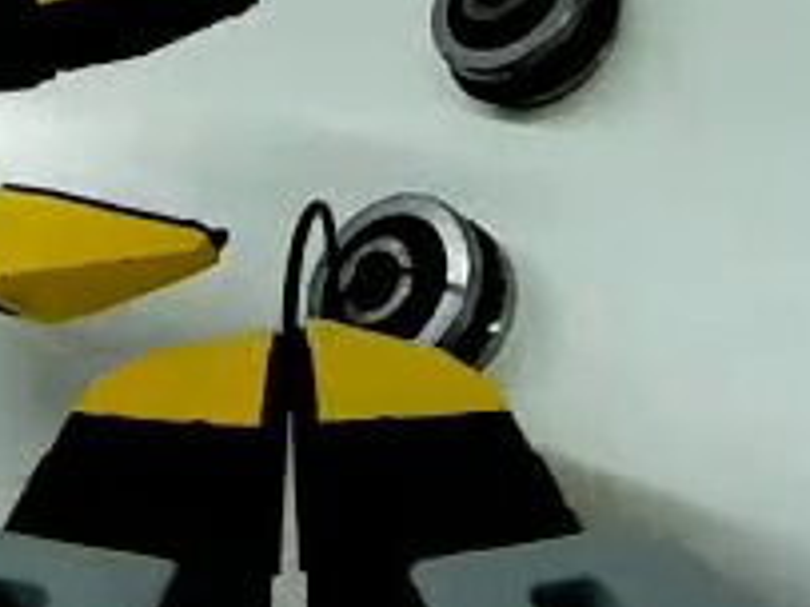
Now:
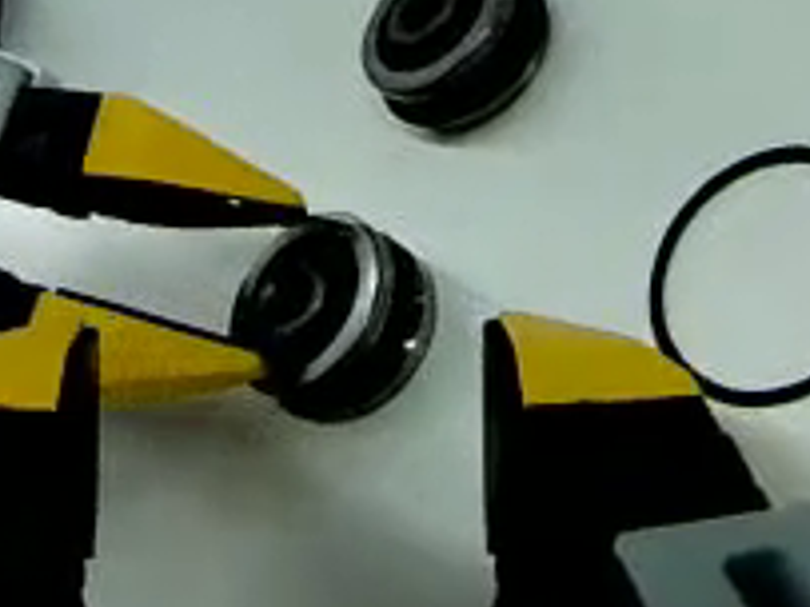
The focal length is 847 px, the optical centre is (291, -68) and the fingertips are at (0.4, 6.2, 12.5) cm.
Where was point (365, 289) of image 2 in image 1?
[454, 276]
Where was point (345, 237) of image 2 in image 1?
[431, 223]
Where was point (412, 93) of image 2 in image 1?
[490, 72]
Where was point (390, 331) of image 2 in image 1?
[478, 317]
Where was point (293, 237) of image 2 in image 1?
[374, 219]
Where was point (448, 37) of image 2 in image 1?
[528, 17]
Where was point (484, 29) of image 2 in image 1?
[566, 11]
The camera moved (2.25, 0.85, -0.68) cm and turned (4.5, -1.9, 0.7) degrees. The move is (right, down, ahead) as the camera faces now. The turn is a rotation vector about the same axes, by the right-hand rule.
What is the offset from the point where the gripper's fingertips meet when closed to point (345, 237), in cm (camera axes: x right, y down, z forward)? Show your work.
Match in image 1: (431, 223)
Lens distortion: significant, but it mostly cancels in the depth
Corrected for the turn = (431, 223) rotated by (-4.5, 1.9, -0.7) degrees = (469, 300)
Shift in x = 469 - 345 = 124 px
Pixels from centre = 469 - 291 = 178 px
Depth = (focal length * move right - pixels from centre * move ahead) / shift = (847 * 2.25 - 178 * (-0.68)) / 124 = (1905.75 - (-121.04)) / 124 = 2026.79 / 124 = 16.3 cm
Right of the camera ~ 1.1 cm
Down from the camera ~ 6.2 cm
From the fingertips = (right, down, depth) - fingertips = (1.1, 6.2, 16.3) - (0.4, 6.2, 12.5) = (0.7, 0.0, 3.8) cm
Between the fingers? no
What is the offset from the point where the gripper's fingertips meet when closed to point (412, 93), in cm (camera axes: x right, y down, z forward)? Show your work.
Match in image 1: (490, 72)
Lens distortion: small
Corrected for the turn = (490, 72) rotated by (-4.5, 1.9, -0.7) degrees = (526, 140)
Shift in x = 526 - 412 = 114 px
Pixels from centre = 526 - 291 = 235 px
Depth = (focal length * move right - pixels from centre * move ahead) / shift = (847 * 2.25 - 235 * (-0.68)) / 114 = (1905.75 - (-159.8)) / 114 = 2065.55 / 114 = 18.1 cm
Right of the camera = (x - centre x) * depth / focal length = (412 - 291) * 18.1 / 847 = 2.6 cm
Down from the camera = (y - centre y) * depth / focal length = (93 - (-68)) * 18.1 / 847 = 3.4 cm
From the fingertips = (right, down, depth) - fingertips = (2.6, 3.4, 18.1) - (0.4, 6.2, 12.5) = (2.2, -2.8, 5.6) cm
Between the fingers? no
